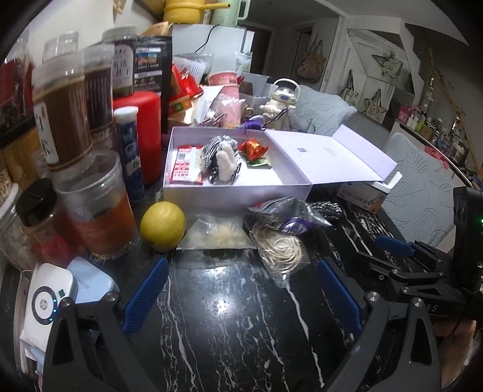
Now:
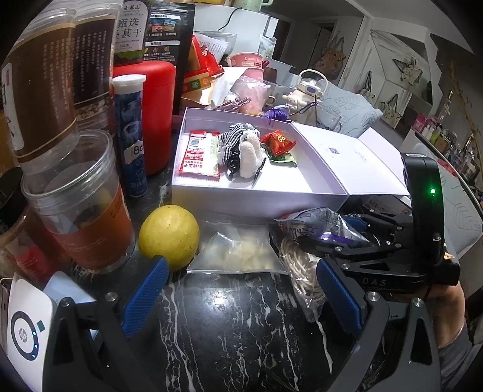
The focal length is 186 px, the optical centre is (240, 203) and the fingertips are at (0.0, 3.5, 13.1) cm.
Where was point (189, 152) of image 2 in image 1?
[177, 164]
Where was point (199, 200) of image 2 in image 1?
[185, 198]
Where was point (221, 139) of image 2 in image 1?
[203, 151]
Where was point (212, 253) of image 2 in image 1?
[196, 236]
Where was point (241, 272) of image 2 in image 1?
[219, 248]
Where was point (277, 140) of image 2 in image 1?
[251, 147]
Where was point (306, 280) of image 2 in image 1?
[274, 253]
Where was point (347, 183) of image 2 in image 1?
[311, 175]
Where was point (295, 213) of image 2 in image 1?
[264, 203]
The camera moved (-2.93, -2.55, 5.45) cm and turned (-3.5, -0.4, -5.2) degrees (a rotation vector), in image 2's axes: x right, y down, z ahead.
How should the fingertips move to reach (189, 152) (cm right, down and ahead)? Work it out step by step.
Same point in image 1: (177, 164)
Lens distortion: small
Without the rotation = (177, 164) rotated by (3.5, 0.4, 5.2) degrees = (182, 146)
Shift in x = 182 - 189 = -7 px, too small to triangulate
Depth ≈ 27.9 cm
Right of the camera ≈ -8.0 cm
Down from the camera ≈ -8.1 cm
Offset = (right, down, depth) - fingertips = (-8.0, -8.1, 27.9) - (0.0, 3.5, 13.1) = (-8.0, -11.6, 14.8) cm
If I closed now, would that point be between the fingertips? no
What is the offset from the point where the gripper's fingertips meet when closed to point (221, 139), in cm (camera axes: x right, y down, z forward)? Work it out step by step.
Same point in image 1: (203, 151)
Lens distortion: too large to triangulate
Depth ≈ 28.8 cm
Right of the camera ≈ -3.0 cm
Down from the camera ≈ -10.5 cm
Offset = (right, down, depth) - fingertips = (-3.0, -10.5, 28.8) - (0.0, 3.5, 13.1) = (-3.0, -14.0, 15.7) cm
If I closed now, would that point be between the fingertips? no
